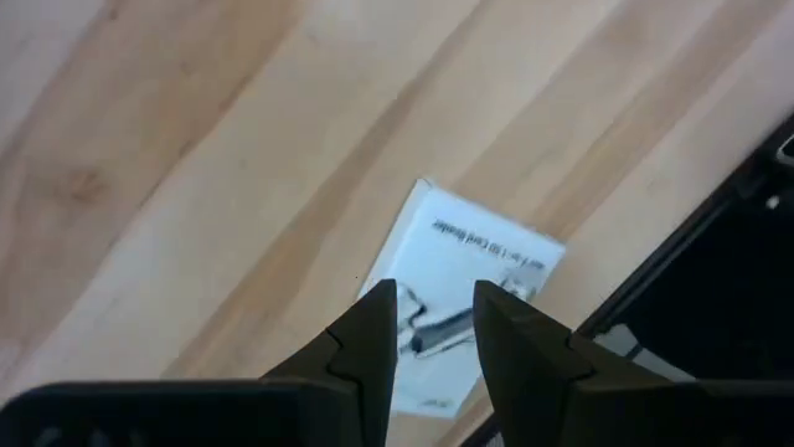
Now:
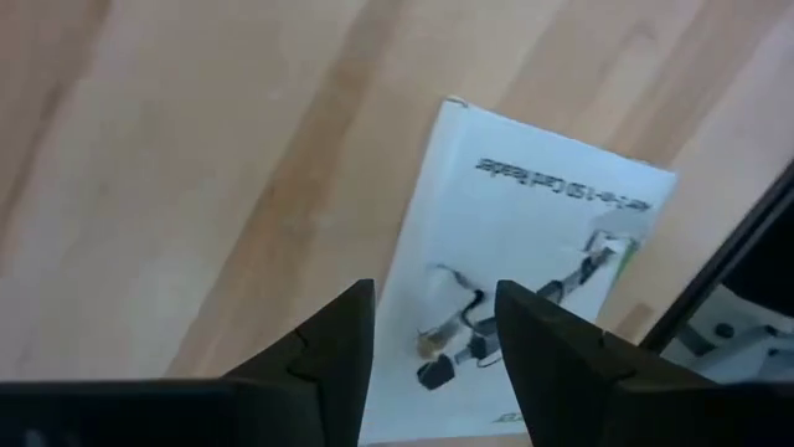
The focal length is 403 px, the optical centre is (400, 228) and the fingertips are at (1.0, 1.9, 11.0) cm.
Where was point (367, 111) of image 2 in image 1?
[367, 184]
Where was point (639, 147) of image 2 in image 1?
[545, 225]
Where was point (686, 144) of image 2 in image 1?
[579, 227]
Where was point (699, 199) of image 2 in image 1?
[583, 266]
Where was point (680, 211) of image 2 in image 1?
[568, 273]
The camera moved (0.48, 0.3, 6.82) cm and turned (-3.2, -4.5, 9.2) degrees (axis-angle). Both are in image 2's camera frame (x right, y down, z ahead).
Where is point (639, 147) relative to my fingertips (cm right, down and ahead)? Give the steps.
Same point in image 1: (545, 225)
Lens distortion: small
With the camera's turn undone = (545, 225) rotated by (3.2, 4.5, -9.2) degrees = (578, 175)
Parallax in x = 578 - 639 = -61 px
Pixels from centre = 578 - 400 = 178 px
Depth = (focal length × move right - pixels from centre × move ahead) / parallax = (403 × 0.48 - 178 × 6.82) / (-61) = (193.44 - 1213.96) / (-61) = -1020.52 / (-61) = 16.7 cm
Right of the camera = (x - centre x) × depth / focal length = (639 - 400) × 16.7 / 403 = 9.9 cm
Down from the camera = (y - centre y) × depth / focal length = (147 - 228) × 16.7 / 403 = -3.4 cm
From the fingertips = (right, down, depth) - fingertips = (9.9, -3.4, 16.7) - (1.0, 1.9, 11.0) = (8.9, -5.3, 5.7) cm
If I closed now, would that point be between the fingertips? no
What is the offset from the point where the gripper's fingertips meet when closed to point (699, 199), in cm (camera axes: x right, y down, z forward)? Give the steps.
Same point in image 1: (583, 266)
Lens distortion: small
With the camera's turn undone = (583, 266) rotated by (3.2, 4.5, -9.2) degrees = (624, 211)
Parallax in x = 624 - 699 = -75 px
Pixels from centre = 624 - 400 = 224 px
Depth = (focal length × move right - pixels from centre × move ahead) / parallax = (403 × 0.48 - 224 × 6.82) / (-75) = (193.44 - 1527.68) / (-75) = -1334.24 / (-75) = 17.8 cm
Right of the camera = (x - centre x) × depth / focal length = (699 - 400) × 17.8 / 403 = 13.2 cm
Down from the camera = (y - centre y) × depth / focal length = (199 - 228) × 17.8 / 403 = -1.3 cm
From the fingertips = (right, down, depth) - fingertips = (13.2, -1.3, 17.8) - (1.0, 1.9, 11.0) = (12.2, -3.2, 6.8) cm
If I closed now, would that point be between the fingertips? no
